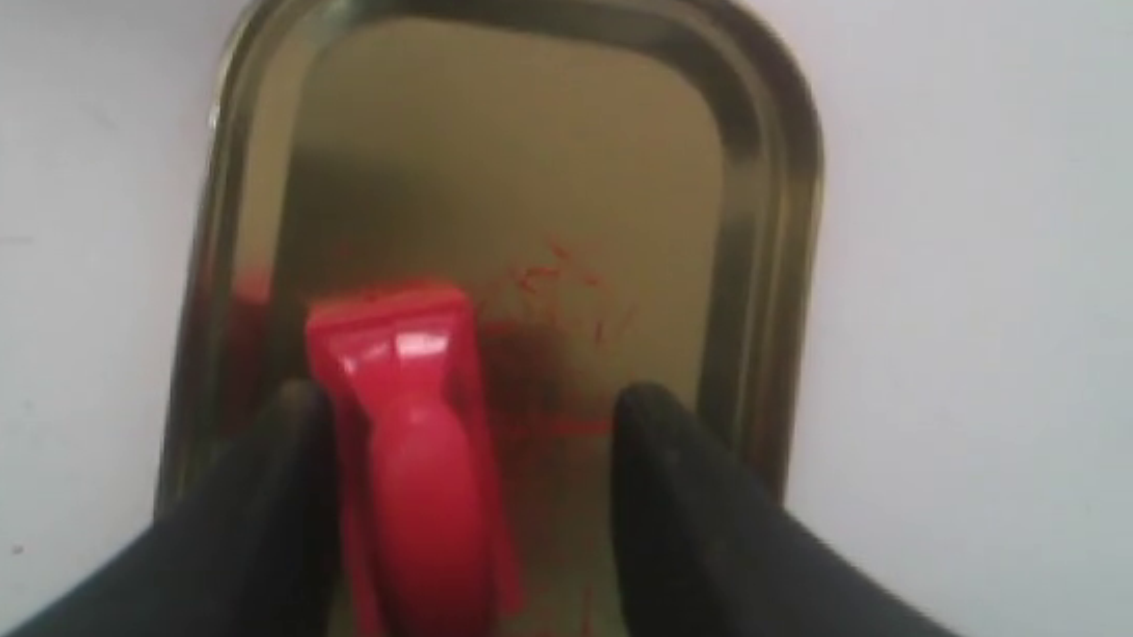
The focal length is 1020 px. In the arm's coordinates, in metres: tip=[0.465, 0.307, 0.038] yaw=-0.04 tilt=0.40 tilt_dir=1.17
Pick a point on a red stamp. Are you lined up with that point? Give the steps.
Red stamp: pixel (411, 503)
Where the gripper would land: (480, 512)
Offset right in the image: about -0.010 m
Offset up in the image: about 0.005 m
Image right, in the arm's axes = (cos(yaw), sin(yaw)) = (cos(-0.04), sin(-0.04)) = (0.999, -0.040)
Image up, in the arm's axes = (-sin(yaw), cos(yaw)) = (0.040, 0.999)
Move = offset right * image right + offset up * image up = -0.010 * (0.999, -0.040) + 0.005 * (0.040, 0.999) = (-0.010, 0.005) m
Goal = tip + move = (0.465, 0.307) + (-0.010, 0.005) = (0.455, 0.312) m
Distance to move = sqrt((-0.010)^2 + 0.005^2) = 0.011 m
Lined up (within 0.02 m)? 0.011 < 0.02, so yes
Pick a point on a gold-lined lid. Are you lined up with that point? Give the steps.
Gold-lined lid: pixel (521, 1)
Where the gripper would land: (480, 512)
Offset right in the image: about 0.008 m
Offset up in the image: about 0.065 m
Image right, in the arm's axes = (cos(yaw), sin(yaw)) = (cos(-0.04), sin(-0.04)) = (0.999, -0.040)
Image up, in the arm's axes = (-sin(yaw), cos(yaw)) = (0.040, 0.999)
Move = offset right * image right + offset up * image up = 0.008 * (0.999, -0.040) + 0.065 * (0.040, 0.999) = (0.011, 0.065) m
Goal = tip + move = (0.465, 0.307) + (0.011, 0.065) = (0.476, 0.372) m
Distance to move = sqrt(0.011^2 + 0.065^2) = 0.066 m
Lined up (within 0.02 m)? 0.066 >= 0.02, so no
